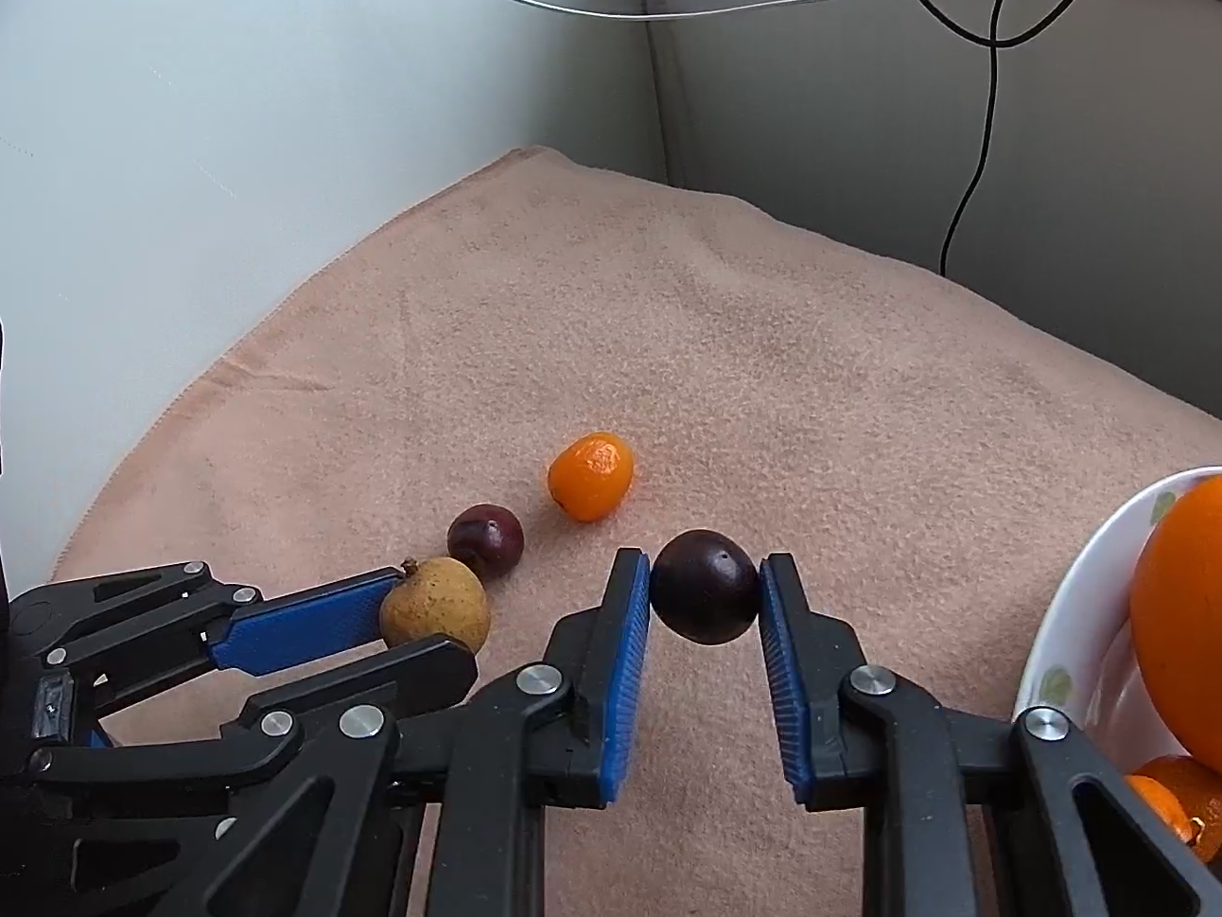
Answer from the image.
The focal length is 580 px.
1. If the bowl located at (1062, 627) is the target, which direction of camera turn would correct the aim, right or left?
right
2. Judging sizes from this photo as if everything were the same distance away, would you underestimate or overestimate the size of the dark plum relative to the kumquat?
overestimate
